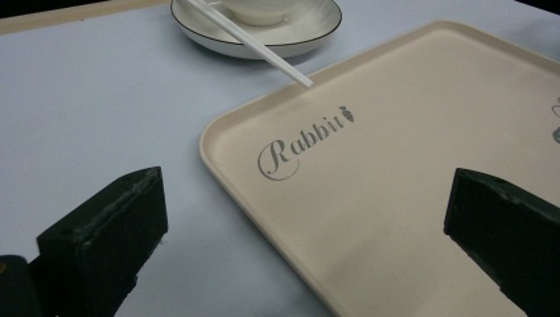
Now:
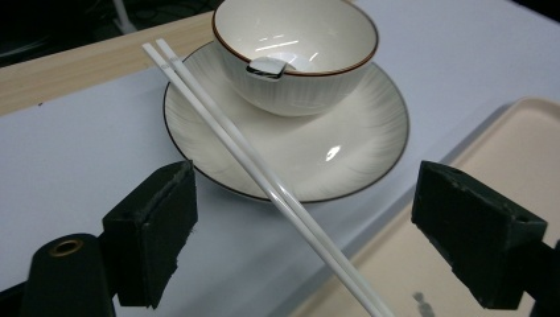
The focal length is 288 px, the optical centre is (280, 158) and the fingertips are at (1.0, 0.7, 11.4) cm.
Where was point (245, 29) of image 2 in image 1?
out of view
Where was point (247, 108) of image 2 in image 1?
[229, 15]
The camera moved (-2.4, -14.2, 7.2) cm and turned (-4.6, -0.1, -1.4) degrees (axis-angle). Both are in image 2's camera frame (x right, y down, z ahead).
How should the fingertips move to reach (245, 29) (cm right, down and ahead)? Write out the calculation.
Same point in image 1: out of view, so can't triangulate
Depth by eye ≈ 22.2 cm
Right of the camera = (x − centre x) × depth / focal length = (245 − 280) × 22.2 / 288 = -2.7 cm
Down from the camera = (y − centre y) × depth / focal length = (29 − 158) × 22.2 / 288 = -9.9 cm
From the fingertips = (right, down, depth) − fingertips = (-2.7, -9.9, 22.2) − (1.0, 0.7, 11.4) = (-3.7, -10.6, 10.8) cm
Between the fingers? no
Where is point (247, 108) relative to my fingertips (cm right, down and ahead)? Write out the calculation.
Same point in image 1: (229, 15)
Lens distortion: small
Without the rotation = (229, 15) rotated by (4.6, 0.1, 1.4) degrees = (231, -16)
Shift in y = -16 − 108 = -124 px
Pixels from centre = -16 − 158 = -174 px
Depth = (focal length × move down − pixels from centre × move ahead) / shift = (288 × (-14.2) − (-174) × 7.2) / (-124) = (-4089.6 − (-1252.8)) / (-124) = -2836.8 / (-124) = 22.9 cm
Right of the camera = (x − centre x) × depth / focal length = (247 − 280) × 22.9 / 288 = -2.6 cm
Down from the camera = (y − centre y) × depth / focal length = (108 − 158) × 22.9 / 288 = -4.0 cm
From the fingertips = (right, down, depth) − fingertips = (-2.6, -4.0, 22.9) − (1.0, 0.7, 11.4) = (-3.6, -4.7, 11.5) cm
Between the fingers? no
